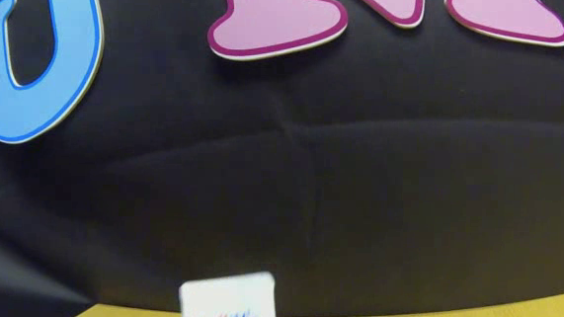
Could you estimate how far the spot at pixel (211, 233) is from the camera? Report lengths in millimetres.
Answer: 337 mm
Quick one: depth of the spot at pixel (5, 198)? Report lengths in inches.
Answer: 14.8 in
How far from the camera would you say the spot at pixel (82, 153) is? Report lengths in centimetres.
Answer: 32.2 cm
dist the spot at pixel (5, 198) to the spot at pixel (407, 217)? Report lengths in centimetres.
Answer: 58.2 cm
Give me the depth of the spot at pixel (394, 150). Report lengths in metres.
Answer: 0.275 m
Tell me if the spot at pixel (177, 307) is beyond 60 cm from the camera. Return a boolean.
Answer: false
